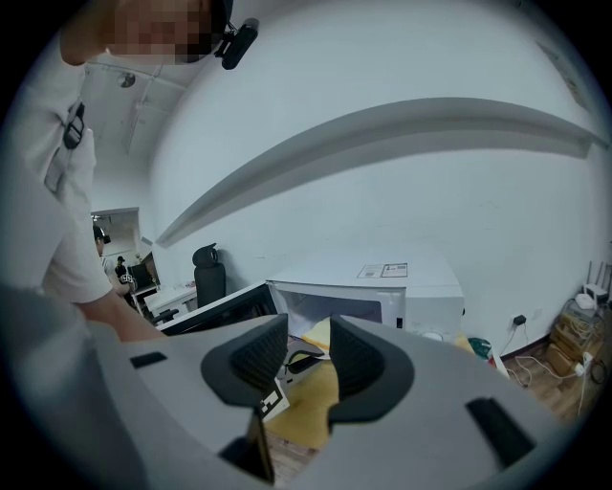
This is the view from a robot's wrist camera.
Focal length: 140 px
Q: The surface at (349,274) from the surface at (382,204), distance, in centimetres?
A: 42.8 centimetres
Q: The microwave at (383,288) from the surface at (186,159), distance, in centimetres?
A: 153.0 centimetres
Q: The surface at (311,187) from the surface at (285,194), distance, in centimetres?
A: 15.3 centimetres
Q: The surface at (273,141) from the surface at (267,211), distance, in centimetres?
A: 38.0 centimetres
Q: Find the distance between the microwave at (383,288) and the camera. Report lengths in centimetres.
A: 21.1 centimetres
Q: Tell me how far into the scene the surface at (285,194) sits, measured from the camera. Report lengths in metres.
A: 0.747 metres
